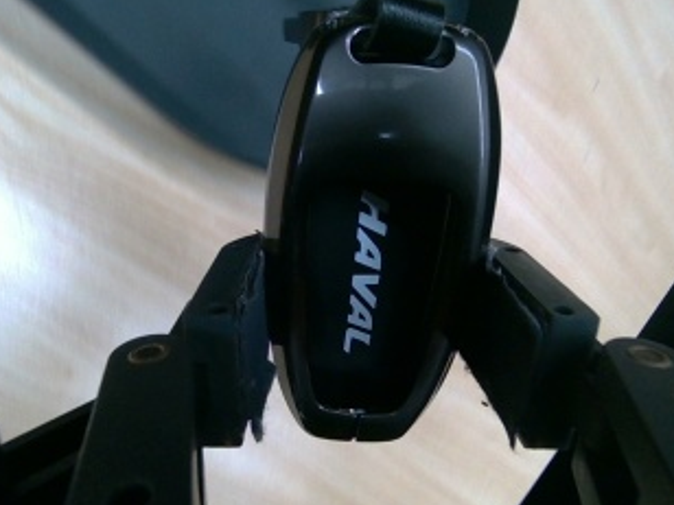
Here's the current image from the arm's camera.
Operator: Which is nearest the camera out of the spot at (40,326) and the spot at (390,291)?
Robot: the spot at (390,291)
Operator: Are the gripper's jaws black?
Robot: Yes, the gripper's jaws are black.
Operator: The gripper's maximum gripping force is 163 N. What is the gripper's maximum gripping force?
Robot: The gripper's maximum gripping force is 163 N.
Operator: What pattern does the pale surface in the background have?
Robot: The pale surface has a wood-grain pattern.
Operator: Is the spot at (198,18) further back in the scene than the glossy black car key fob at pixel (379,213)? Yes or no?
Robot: yes
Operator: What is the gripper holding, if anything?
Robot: The gripper is holding a glossy dark key fob between its jaws.
